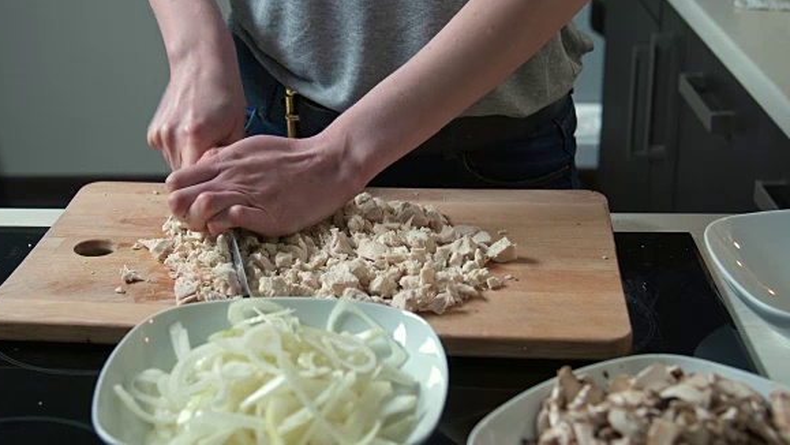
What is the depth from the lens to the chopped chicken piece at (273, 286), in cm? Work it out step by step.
Edge pixels: (258, 286), (288, 286)
Actual span across the view ≈ 2.8 cm
Apparent span = 288 - 258 = 30 px
Focal length ≈ 1200 px
Depth = focal length · actual span / apparent span = 1200 · 2.8 / 30 = 112.0 cm
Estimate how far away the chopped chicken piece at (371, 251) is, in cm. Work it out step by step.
Edge pixels: (357, 246), (385, 253)
Actual span across the view ≈ 2.8 cm
Apparent span = √((385 - 357)² + (253 - 246)²) = 29 px
Depth = focal length · actual span / apparent span = 1200 · 2.8 / 29 = 115.9 cm
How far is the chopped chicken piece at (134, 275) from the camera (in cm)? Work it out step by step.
Edge pixels: (122, 267), (145, 281)
Actual span across the view ≈ 2.6 cm
Apparent span = √((145 - 122)² + (281 - 267)²) = 27 px
Depth = focal length · actual span / apparent span = 1200 · 2.6 / 27 = 115.6 cm
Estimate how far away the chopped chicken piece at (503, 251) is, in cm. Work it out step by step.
Edge pixels: (486, 251), (516, 251)
Actual span across the view ≈ 3.0 cm
Apparent span = 516 - 486 = 30 px
Depth = focal length · actual span / apparent span = 1200 · 3.0 / 30 = 120.0 cm
